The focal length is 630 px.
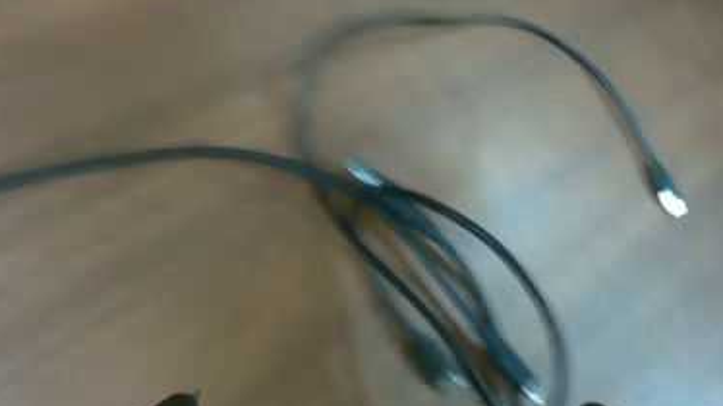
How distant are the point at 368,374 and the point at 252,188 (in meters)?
0.084

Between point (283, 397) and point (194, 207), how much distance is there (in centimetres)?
7.6

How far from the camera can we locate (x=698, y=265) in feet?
1.074

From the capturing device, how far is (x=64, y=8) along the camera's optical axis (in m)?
0.235

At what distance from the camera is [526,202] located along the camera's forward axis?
0.962 ft

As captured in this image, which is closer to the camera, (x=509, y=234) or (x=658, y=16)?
(x=509, y=234)

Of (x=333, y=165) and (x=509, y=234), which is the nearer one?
(x=333, y=165)

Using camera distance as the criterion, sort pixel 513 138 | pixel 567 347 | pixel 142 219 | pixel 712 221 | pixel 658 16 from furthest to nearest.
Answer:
pixel 658 16 → pixel 712 221 → pixel 513 138 → pixel 567 347 → pixel 142 219

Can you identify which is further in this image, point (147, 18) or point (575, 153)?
point (575, 153)

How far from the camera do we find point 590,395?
0.907 ft

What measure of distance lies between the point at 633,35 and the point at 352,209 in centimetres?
21.8

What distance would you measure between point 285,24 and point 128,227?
108 mm

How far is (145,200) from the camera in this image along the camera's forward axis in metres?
0.227

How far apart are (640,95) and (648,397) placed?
0.543ft

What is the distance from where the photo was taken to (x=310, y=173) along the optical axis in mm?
254

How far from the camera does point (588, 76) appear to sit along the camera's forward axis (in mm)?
335

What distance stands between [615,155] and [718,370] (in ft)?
0.403

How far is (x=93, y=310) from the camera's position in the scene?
21.0 cm

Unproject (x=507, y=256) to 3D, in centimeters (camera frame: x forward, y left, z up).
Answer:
(27.9, -6.6, -2.4)

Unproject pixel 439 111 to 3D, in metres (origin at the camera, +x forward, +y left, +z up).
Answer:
(0.289, -0.036, 0.042)

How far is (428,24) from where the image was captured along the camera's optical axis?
0.301m

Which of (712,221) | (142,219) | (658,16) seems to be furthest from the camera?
(658,16)

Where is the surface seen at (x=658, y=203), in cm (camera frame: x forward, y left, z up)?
(32.8, -16.0, 0.0)
